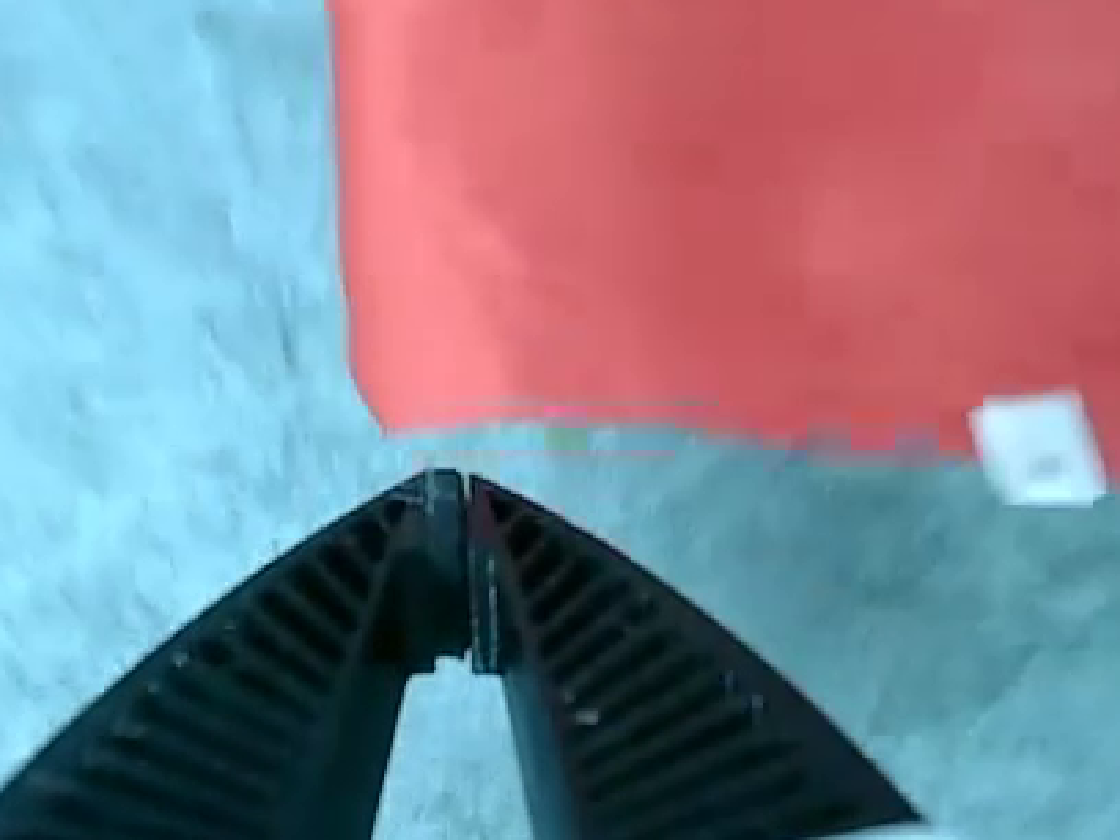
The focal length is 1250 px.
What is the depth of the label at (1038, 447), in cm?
20.5
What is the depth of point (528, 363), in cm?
20.4
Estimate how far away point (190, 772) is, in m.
0.088
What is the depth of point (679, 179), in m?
0.196
